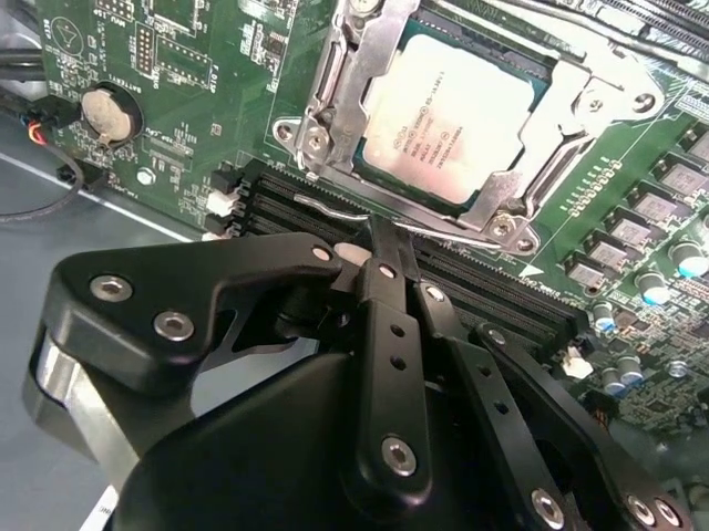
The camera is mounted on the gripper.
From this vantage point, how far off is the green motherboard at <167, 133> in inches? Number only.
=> 6.7
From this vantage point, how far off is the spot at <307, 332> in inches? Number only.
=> 4.4
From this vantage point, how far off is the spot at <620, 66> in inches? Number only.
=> 4.6
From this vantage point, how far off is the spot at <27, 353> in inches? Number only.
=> 5.5
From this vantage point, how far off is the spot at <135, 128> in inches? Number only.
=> 6.6
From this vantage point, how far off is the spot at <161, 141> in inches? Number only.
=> 6.8
